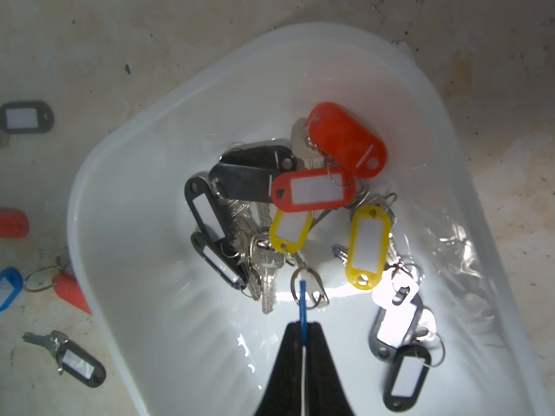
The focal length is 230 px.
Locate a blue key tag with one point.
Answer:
(301, 299)

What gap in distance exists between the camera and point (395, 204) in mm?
132

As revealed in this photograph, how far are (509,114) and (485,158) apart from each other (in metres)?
0.02

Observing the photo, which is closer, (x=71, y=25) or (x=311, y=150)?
(x=311, y=150)

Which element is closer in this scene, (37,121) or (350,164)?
(350,164)

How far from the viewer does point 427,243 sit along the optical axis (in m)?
0.13

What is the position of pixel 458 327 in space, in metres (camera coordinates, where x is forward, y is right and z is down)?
(0.134, 0.109, 0.067)

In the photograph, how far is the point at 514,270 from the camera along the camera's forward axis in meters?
0.12

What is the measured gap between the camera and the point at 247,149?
140 millimetres

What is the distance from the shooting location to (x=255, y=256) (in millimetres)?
150

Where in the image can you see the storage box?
(134, 216)

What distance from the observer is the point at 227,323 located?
6.71 inches

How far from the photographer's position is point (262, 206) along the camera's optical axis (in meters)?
0.14

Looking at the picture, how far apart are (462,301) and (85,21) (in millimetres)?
297

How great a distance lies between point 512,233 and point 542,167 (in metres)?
0.04

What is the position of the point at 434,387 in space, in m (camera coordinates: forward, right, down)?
(0.143, 0.100, 0.107)

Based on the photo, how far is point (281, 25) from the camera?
0.13 meters

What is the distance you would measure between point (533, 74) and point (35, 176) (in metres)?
0.34

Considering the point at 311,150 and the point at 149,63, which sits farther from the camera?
the point at 149,63
